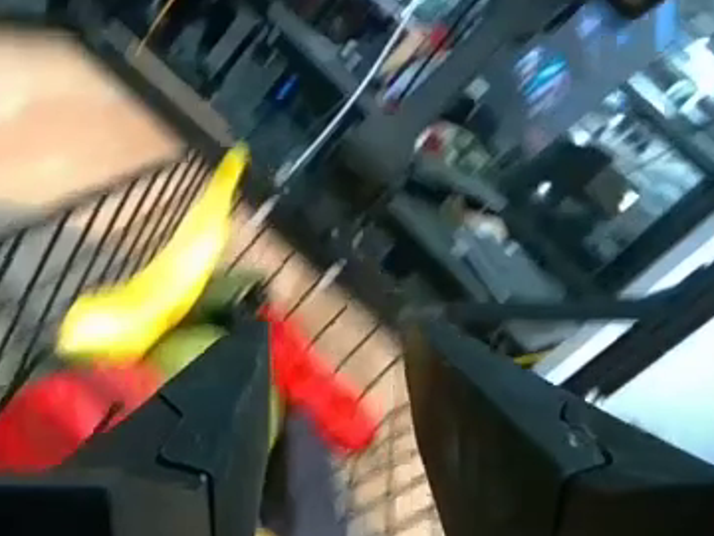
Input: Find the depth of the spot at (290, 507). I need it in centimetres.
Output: Estimated at 29.7cm.
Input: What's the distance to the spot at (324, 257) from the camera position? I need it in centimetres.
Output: Depth: 76.1cm.
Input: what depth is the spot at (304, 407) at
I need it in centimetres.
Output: 36.6cm or so.
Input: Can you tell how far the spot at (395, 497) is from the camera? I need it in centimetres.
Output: Somewhere near 48.8cm.
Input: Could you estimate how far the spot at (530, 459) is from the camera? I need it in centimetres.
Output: Around 6.5cm.
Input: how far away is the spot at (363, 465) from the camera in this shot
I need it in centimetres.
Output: It's roughly 49.0cm from the lens.
